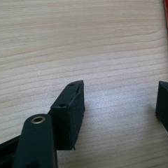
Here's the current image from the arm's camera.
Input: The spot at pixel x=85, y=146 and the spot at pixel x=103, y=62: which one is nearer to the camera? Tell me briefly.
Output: The spot at pixel x=85, y=146, I think.
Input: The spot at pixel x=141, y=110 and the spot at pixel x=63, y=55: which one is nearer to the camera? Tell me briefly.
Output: The spot at pixel x=141, y=110, I think.
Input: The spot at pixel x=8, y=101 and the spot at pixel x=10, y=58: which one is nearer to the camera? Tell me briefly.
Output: The spot at pixel x=8, y=101, I think.
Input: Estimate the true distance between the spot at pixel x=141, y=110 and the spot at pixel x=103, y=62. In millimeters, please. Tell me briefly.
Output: 52 mm
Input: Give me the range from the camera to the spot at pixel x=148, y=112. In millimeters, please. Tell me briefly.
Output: The spot at pixel x=148, y=112 sits about 102 mm away.
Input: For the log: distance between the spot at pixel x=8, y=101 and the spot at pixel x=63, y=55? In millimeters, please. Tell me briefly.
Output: The distance is about 56 mm.
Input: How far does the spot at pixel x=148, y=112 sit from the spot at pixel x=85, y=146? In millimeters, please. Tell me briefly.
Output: Just about 49 mm.
